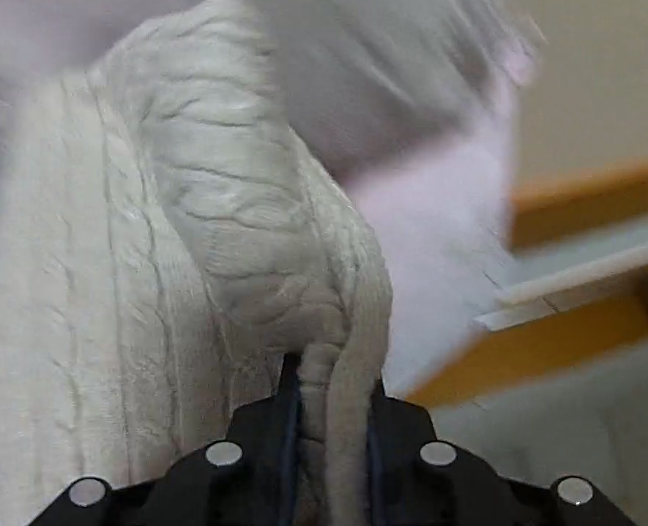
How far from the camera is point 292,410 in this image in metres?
0.094

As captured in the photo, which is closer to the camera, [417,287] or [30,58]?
[30,58]

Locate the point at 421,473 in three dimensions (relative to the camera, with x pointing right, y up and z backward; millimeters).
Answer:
(18, -40, -77)

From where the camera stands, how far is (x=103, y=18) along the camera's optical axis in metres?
0.164

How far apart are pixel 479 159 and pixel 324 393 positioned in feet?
1.387

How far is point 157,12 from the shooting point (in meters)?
0.172

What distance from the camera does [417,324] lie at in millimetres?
571

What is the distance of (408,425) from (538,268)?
871mm

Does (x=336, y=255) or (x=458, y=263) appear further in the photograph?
(x=458, y=263)

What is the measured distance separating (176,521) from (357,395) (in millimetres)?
53

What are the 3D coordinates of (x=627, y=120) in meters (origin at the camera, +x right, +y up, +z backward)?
(0.402, 0.190, -0.477)

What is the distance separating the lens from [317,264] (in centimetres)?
11.3

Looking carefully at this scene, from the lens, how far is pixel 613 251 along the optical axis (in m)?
0.768

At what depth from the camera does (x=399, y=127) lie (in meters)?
0.350

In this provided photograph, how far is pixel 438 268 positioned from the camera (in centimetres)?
50.9

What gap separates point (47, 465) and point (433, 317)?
0.528 metres

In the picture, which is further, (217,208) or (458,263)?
(458,263)

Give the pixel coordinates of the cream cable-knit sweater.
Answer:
[159, 249]
